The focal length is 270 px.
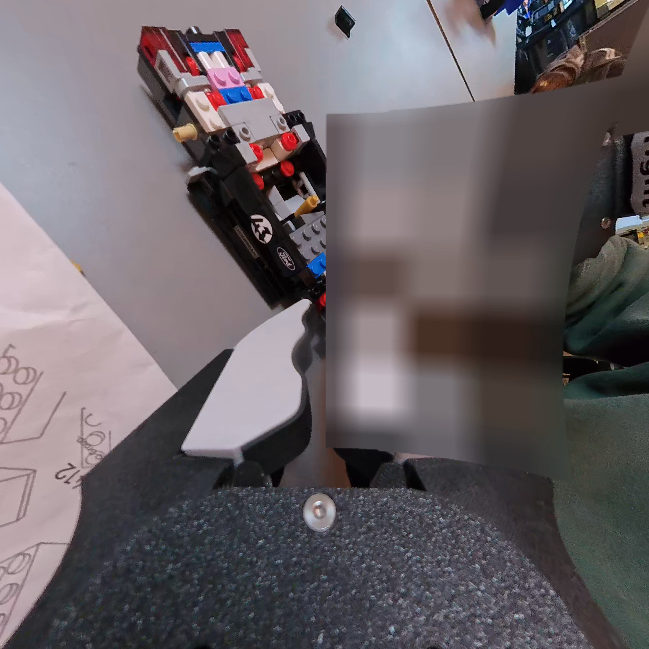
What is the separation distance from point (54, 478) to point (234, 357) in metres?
0.061

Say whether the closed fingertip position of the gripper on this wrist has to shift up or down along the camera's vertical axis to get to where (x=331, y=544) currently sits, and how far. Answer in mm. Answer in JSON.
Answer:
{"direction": "down", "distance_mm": 46}

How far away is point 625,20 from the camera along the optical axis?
1030 millimetres

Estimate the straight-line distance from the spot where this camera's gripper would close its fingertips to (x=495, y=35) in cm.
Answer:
94.6

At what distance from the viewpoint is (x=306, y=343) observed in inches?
3.98

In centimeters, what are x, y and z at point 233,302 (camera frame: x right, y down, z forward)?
(-4.3, -1.0, 13.0)

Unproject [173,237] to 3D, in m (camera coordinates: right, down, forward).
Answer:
(-0.065, -0.038, 0.117)

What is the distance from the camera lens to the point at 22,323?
73 mm

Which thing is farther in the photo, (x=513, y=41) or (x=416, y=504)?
(x=513, y=41)

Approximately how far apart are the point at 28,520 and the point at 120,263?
0.271 ft

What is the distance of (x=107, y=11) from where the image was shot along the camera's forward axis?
0.372 feet

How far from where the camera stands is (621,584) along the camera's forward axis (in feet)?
0.604

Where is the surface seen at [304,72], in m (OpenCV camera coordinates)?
(-0.014, -0.174, 0.188)

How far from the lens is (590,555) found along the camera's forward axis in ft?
0.648

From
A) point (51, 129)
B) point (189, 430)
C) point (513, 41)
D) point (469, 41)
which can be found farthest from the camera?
point (513, 41)

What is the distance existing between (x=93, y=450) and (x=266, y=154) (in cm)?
13.8

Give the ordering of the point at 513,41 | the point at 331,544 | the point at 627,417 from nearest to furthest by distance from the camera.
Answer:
the point at 331,544, the point at 627,417, the point at 513,41

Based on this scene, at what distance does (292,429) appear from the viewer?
69 mm

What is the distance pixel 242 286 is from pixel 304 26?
8.12 inches

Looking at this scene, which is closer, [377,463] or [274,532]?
[274,532]

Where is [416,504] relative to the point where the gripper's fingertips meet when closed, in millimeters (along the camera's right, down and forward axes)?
(18, 43, -93)

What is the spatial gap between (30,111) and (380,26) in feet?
1.074

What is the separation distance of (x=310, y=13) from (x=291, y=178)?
6.30 inches

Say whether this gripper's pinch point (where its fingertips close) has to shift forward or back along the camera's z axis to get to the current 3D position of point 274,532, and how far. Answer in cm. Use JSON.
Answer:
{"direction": "back", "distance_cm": 9.7}

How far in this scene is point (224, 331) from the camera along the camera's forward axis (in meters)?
0.125

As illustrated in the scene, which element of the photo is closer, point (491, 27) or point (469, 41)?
point (469, 41)

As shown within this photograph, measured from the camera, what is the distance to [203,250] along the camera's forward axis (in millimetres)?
124
